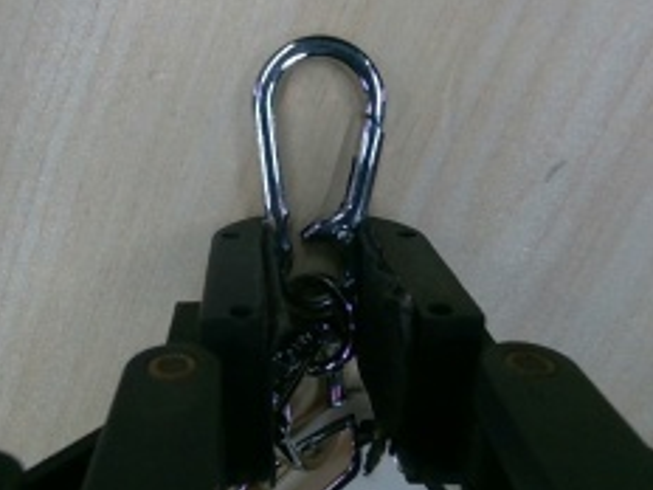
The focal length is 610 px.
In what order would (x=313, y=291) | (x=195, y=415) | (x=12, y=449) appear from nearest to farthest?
(x=195, y=415) < (x=313, y=291) < (x=12, y=449)

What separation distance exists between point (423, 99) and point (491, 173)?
17 millimetres

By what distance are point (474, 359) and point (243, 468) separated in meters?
0.03

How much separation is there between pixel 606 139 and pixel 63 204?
0.308 ft

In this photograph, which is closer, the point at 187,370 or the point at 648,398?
the point at 187,370

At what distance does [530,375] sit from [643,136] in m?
0.06

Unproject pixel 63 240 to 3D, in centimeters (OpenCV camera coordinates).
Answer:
(-4.6, -0.1, 10.3)

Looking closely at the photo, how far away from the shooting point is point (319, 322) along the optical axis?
3.56 inches

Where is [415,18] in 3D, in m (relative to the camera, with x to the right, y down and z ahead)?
(0.014, -0.037, 0.100)

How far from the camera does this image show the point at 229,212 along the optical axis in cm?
10.5

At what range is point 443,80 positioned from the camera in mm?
103

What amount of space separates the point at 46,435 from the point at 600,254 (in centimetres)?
10.7

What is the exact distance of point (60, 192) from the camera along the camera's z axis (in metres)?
0.10

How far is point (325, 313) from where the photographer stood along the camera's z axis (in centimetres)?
9.1

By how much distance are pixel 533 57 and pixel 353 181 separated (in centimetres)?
3.7

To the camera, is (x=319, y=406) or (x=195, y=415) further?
(x=319, y=406)

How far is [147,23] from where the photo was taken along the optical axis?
3.78 inches

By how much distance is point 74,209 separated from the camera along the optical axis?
0.10 meters

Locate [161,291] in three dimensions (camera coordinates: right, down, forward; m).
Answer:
(-0.030, 0.008, 0.107)

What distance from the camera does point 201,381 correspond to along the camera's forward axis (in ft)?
0.21

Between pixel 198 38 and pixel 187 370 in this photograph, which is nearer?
pixel 187 370

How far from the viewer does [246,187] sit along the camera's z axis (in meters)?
0.10

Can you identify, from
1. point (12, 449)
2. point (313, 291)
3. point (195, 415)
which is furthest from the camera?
point (12, 449)
